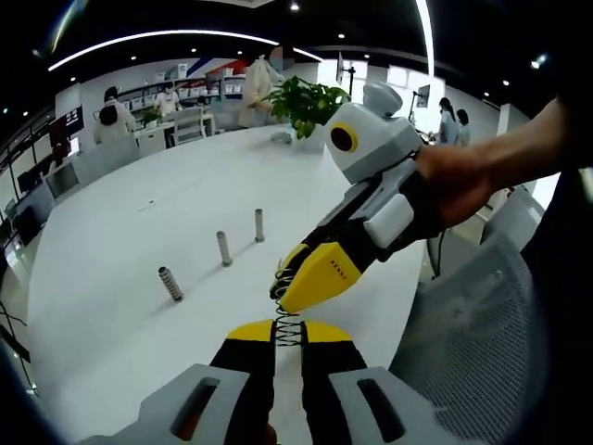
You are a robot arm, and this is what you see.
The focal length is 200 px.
**Looking at this photo, what's the depth of the surface at x=171, y=109? No need to be exact. Reply in plain English.**
2984 mm.

**Next, the distance between the surface at x=265, y=215 and the surface at x=360, y=149. No need to be exact. Reply in plain English.**
275 mm or so.

**Estimate the camera's range to the surface at x=360, y=192. No need to be exact. Reply in plain English.**
About 160 mm.

**Pick the farther one: the surface at x=360, y=149 or the surface at x=265, y=215. Reply in plain English.**
Farther: the surface at x=265, y=215

**how far between the surface at x=168, y=280 and the surface at x=369, y=92
No need to be exact. Reply in plain English.**
Roughly 283 mm.

**Please determine how far apart the surface at x=171, y=109 and the surface at x=182, y=124 are. No need to be exact. Reply in plain English.**
Roughly 1549 mm.

**the surface at x=182, y=124 or the surface at x=168, y=280 nearer to camera
Reply in plain English.**
Should be the surface at x=168, y=280.

**What is the depth value of the surface at x=369, y=92? No need to be exact. Reply in plain English.**
Somewhere near 123 mm.

